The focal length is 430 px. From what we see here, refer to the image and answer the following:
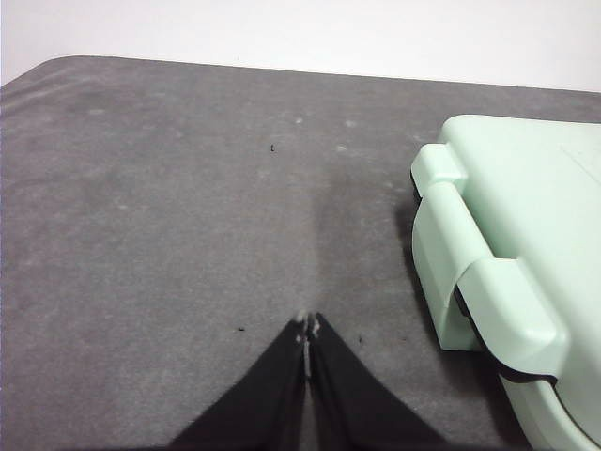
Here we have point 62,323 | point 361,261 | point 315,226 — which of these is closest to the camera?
point 62,323

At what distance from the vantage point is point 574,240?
0.20 meters

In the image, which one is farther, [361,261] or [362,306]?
[361,261]

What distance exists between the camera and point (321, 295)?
285mm

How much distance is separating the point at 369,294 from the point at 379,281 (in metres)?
0.02

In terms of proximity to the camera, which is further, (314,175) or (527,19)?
(527,19)

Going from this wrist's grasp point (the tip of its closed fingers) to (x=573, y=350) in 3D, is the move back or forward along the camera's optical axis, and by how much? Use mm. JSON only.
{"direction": "forward", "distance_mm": 44}

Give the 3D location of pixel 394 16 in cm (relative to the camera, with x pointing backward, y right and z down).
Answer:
(-62.6, 12.7, -30.6)

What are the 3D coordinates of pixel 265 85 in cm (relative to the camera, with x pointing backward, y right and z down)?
(-61.4, -6.1, -20.3)

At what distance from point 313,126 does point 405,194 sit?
165 millimetres

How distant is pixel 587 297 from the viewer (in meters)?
0.17

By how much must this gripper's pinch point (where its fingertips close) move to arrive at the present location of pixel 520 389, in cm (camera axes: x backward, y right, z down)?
(-7.2, 9.6, 4.5)

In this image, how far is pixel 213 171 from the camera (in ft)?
1.33

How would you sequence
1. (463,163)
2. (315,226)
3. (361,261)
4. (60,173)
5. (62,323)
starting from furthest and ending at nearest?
(60,173) → (315,226) → (361,261) → (463,163) → (62,323)

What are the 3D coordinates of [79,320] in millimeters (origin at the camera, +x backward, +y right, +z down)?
(-254, -135, 56)

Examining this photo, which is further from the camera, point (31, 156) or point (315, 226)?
point (31, 156)

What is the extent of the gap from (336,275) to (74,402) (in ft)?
0.56

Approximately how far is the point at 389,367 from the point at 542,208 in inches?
4.73

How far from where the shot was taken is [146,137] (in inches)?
17.72

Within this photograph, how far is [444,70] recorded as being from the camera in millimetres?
675

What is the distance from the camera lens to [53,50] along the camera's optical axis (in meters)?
0.65

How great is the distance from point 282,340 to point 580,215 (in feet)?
0.64

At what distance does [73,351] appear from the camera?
0.779ft

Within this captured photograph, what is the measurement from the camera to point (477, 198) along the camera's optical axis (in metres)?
0.25

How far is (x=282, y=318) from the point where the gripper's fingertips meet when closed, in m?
0.15

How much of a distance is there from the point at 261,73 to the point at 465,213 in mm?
500

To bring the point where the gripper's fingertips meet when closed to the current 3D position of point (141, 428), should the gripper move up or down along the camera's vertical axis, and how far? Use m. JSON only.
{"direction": "down", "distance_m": 0.068}
